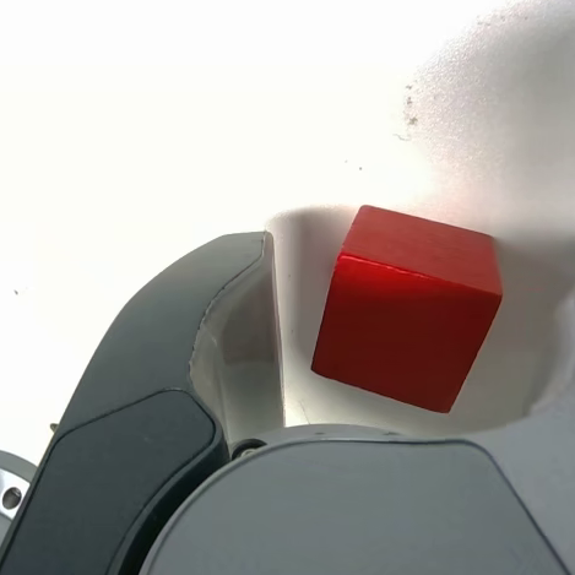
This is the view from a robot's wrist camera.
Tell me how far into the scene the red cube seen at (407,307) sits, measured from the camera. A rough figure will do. The distance between the camera and the red cube seen at (407,307) comes out to 5 in.
